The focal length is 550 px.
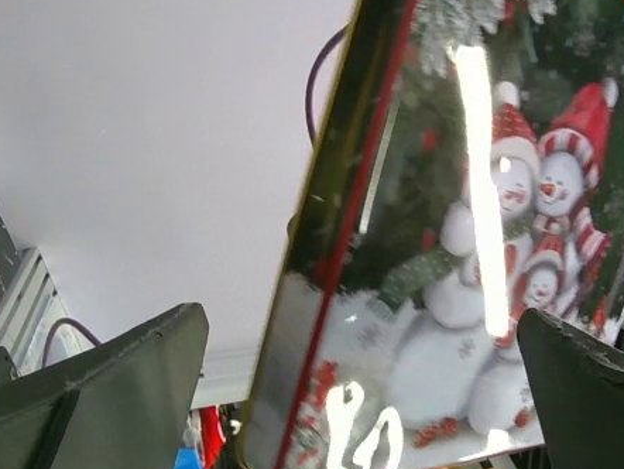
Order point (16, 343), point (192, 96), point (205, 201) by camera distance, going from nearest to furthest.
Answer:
point (16, 343) → point (192, 96) → point (205, 201)

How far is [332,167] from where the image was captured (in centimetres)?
13.2

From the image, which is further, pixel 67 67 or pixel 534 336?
pixel 67 67

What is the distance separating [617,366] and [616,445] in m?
0.014

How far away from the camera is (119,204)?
814mm

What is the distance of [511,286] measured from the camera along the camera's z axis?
0.572 feet

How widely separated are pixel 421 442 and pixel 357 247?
7.4 cm

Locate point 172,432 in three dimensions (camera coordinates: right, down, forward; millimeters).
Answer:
(-31, 45, 128)

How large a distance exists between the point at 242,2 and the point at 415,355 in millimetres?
665

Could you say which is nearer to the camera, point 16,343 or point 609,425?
point 609,425

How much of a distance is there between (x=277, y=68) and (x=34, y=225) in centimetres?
40.1

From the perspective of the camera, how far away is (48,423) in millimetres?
80

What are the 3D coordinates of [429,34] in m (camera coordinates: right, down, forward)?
(0.028, -0.047, 0.128)

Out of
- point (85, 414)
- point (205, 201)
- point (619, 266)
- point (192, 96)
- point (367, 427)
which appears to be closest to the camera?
point (85, 414)

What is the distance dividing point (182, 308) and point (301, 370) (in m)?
0.034

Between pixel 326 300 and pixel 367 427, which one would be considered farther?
pixel 367 427

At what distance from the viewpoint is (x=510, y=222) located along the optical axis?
16.5 centimetres

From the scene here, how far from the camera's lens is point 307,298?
134 millimetres

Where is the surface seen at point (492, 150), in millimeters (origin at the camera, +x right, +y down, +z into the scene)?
(51, -24, 151)

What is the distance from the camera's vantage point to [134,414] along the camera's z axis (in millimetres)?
108

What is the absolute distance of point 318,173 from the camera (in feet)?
0.442

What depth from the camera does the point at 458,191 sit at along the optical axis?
148 mm

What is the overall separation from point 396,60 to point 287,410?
3.45 inches
